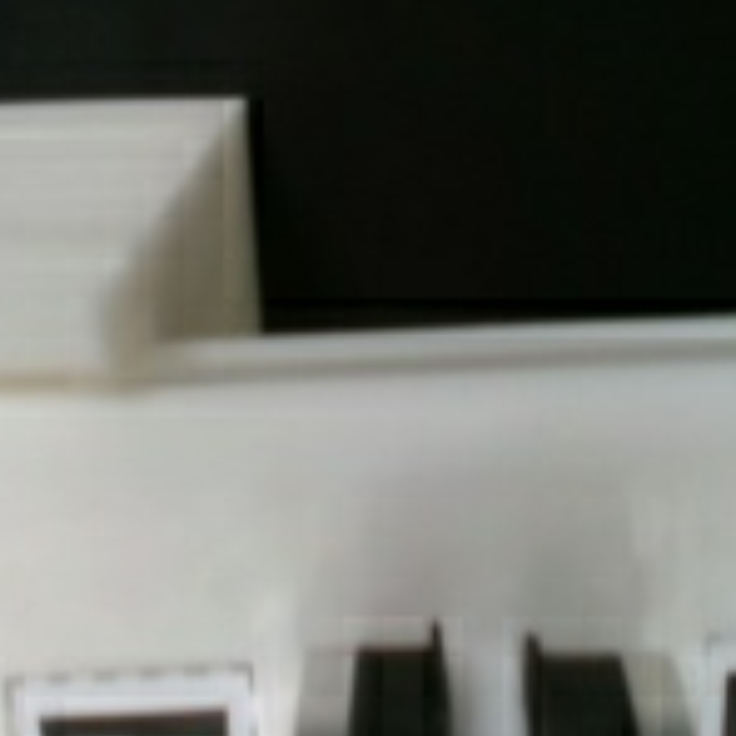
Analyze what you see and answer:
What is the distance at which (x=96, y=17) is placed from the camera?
0.130 meters

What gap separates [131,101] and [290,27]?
1.09 inches

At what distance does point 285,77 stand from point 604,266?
0.056 meters

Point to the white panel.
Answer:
[464,514]

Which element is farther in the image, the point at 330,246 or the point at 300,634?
the point at 330,246

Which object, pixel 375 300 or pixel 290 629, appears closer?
pixel 290 629

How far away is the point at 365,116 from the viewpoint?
0.423 feet

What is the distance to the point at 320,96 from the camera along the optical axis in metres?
0.129

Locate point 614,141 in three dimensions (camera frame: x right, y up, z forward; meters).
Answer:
(0.040, 0.021, 0.125)

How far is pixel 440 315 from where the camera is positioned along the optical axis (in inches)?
5.33

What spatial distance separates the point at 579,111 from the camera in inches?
4.91

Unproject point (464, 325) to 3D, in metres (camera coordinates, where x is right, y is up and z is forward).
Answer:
(0.017, 0.004, 0.135)

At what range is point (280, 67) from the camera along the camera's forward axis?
129 mm

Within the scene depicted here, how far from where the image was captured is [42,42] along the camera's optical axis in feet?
0.433

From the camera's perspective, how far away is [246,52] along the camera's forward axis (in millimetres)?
129

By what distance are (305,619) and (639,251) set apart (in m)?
0.064
